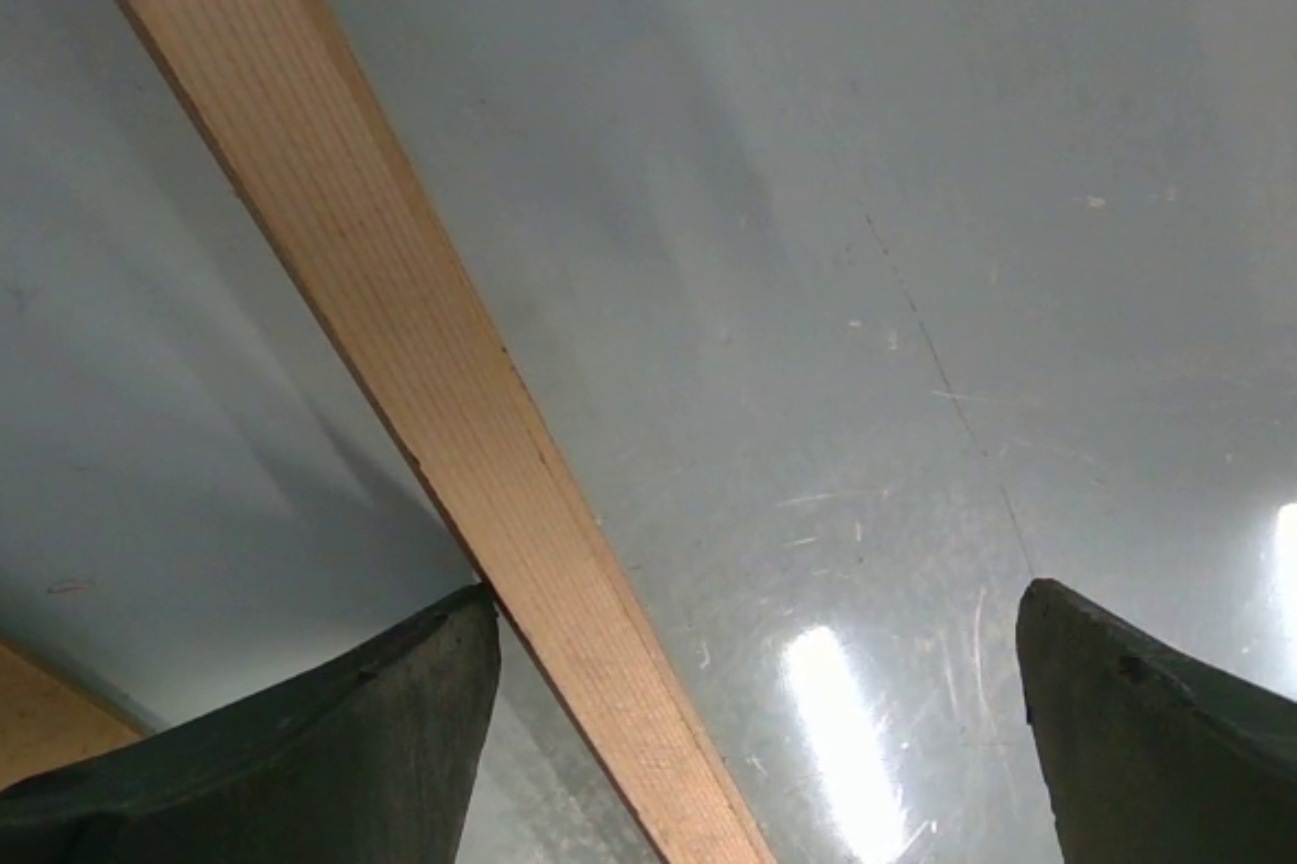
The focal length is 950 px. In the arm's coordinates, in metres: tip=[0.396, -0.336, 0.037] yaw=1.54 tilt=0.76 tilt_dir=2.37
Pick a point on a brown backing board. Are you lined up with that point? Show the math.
Brown backing board: at (229, 14)
Spot straight below the gripper: (673, 547)
Gap right in the image ≈ -0.059 m
Gap up in the image ≈ 0.082 m
Image right, in the arm's axes = (cos(yaw), sin(yaw)) = (cos(1.54), sin(1.54)) = (0.031, 1.000)
Image up, in the arm's axes = (-sin(yaw), cos(yaw)) = (-1.000, 0.031)
Move = gap right × image right + gap up × image up = -0.059 × (0.031, 1.000) + 0.082 × (-1.000, 0.031) = (-0.084, -0.056) m
New position = tip + move = (0.396, -0.336) + (-0.084, -0.056) = (0.312, -0.392) m
Length of the move = √((-0.084)² + (-0.056)²) = 0.101 m
Lined up (within 0.02 m)? 0.101 ≥ 0.02, so no
